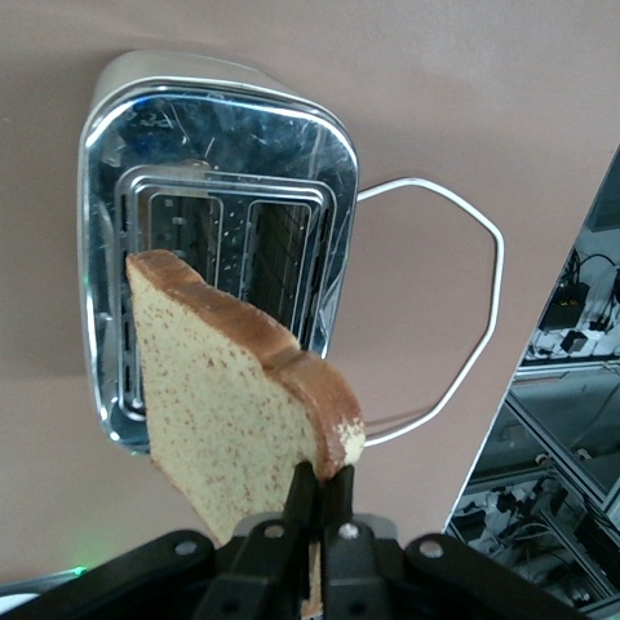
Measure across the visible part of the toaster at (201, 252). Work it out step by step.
True size ≈ 15.1 cm
Edge pixels: (79, 250), (347, 256)
Apparent size = √((347 − 79)² + (256 − 250)²) = 268 px
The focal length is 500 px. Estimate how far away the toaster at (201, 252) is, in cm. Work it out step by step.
Distance from the camera = focal length × true size / apparent size = 500 × 15.1 / 268 = 28.2 cm
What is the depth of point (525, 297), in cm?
67.3
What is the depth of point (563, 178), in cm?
59.3
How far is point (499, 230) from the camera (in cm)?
59.5
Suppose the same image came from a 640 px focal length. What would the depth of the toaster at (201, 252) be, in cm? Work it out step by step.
Distance from the camera = focal length × true size / apparent size = 640 × 15.1 / 268 = 36.1 cm
